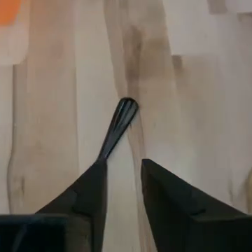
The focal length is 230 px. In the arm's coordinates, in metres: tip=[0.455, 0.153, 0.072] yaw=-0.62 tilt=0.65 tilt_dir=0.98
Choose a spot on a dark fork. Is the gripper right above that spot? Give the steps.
Dark fork: pixel (118, 122)
Going straight down, the gripper lands at: (119, 179)
Gap right in the image ≈ 0.000 m
Gap up in the image ≈ 0.046 m
Image right, in the arm's axes = (cos(yaw), sin(yaw)) = (cos(-0.62), sin(-0.62)) = (0.814, -0.581)
Image up, in the arm's axes = (-sin(yaw), cos(yaw)) = (0.581, 0.814)
Move = gap right · image right + gap up · image up = 0.000 · (0.814, -0.581) + 0.046 · (0.581, 0.814) = (0.027, 0.037) m
Goal = tip + move = (0.455, 0.153) + (0.027, 0.037) = (0.482, 0.190) m
Length of the move = √(0.027² + 0.037²) = 0.046 m
Lined up (within 0.02 m)? 0.046 ≥ 0.02, so no
